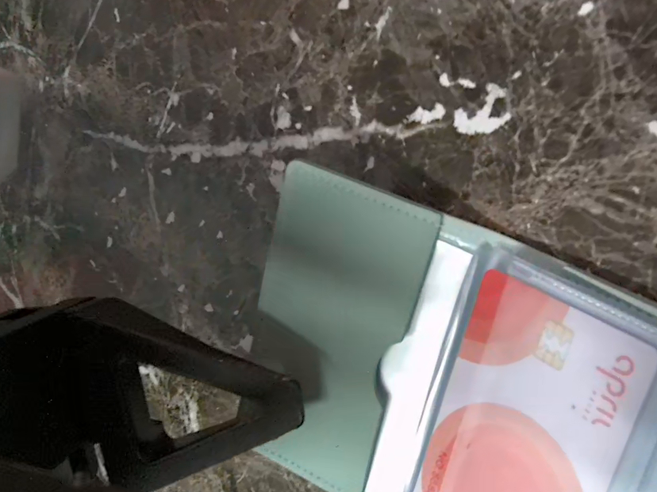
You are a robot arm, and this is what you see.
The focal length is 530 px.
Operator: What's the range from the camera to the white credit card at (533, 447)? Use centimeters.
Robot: 13.7
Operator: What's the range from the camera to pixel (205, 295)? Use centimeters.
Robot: 28.2
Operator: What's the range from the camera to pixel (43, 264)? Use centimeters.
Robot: 43.4
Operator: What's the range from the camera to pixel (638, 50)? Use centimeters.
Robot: 12.9
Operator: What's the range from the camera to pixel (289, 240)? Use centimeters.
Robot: 20.0
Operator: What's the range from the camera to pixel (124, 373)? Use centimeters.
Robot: 19.9
